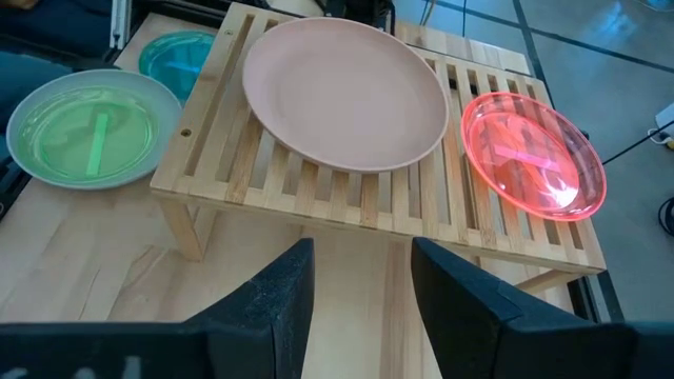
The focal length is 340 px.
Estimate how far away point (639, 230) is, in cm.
172.8
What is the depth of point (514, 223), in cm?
30.9
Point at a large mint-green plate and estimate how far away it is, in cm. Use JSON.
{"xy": [92, 125], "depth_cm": 45.1}
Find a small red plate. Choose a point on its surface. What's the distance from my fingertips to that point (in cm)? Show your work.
Where the fingertips would meet: pixel (366, 250), depth ~ 10.9 cm
Small red plate: pixel (532, 156), depth ~ 33.8 cm
Ahead = object depth - fingertip depth = 33.8 - 10.9 = 22.9 cm
Right of the fingertips ~ 18.8 cm
Down from the fingertips ~ -5.4 cm
Total distance = sqrt(ahead**2 + right**2 + down**2) = sqrt(22.9**2 + 18.8**2 + (-5.4)**2) = 30.1 cm
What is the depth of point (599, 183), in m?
0.332
